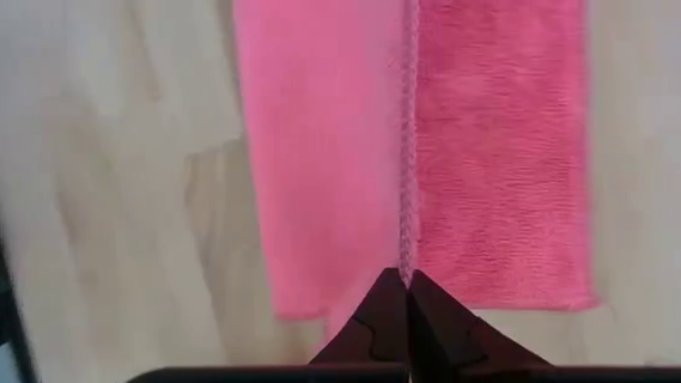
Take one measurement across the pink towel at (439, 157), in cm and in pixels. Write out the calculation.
True size ~ 15.9 cm
Edges: (253, 165), (584, 151)
Size in the image = sqrt((584 - 253)**2 + (165 - 151)**2) = 331 px
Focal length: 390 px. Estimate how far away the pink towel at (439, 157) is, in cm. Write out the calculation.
Distance = focal length * true size / size in the image = 390 * 15.9 / 331 = 18.7 cm
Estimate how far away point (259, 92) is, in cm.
20.0
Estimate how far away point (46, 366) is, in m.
0.26
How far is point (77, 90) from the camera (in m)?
0.23
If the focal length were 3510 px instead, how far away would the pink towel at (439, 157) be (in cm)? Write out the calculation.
Distance = focal length * true size / size in the image = 3510 * 15.9 / 331 = 168.6 cm
